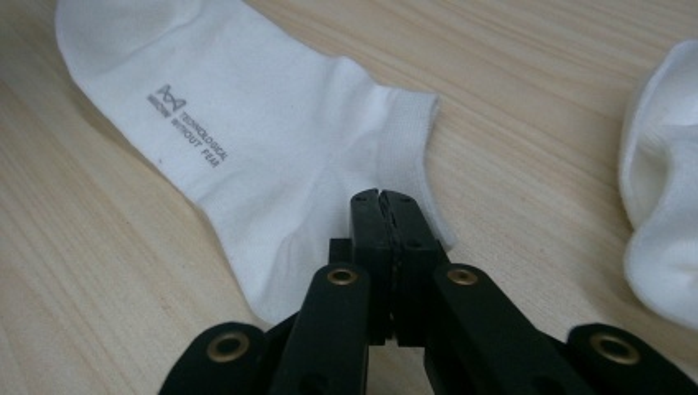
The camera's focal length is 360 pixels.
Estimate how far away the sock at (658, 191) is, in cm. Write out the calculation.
Physical span ≈ 7.1 cm
Opposite edges: (658, 66), (658, 313)
Span in pixels = 313 − 66 = 247 px
Distance = focal length × physical span / span in pixels = 360 × 7.1 / 247 = 10.3 cm
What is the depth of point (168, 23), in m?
0.156
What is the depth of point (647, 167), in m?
0.102
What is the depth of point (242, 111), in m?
0.127
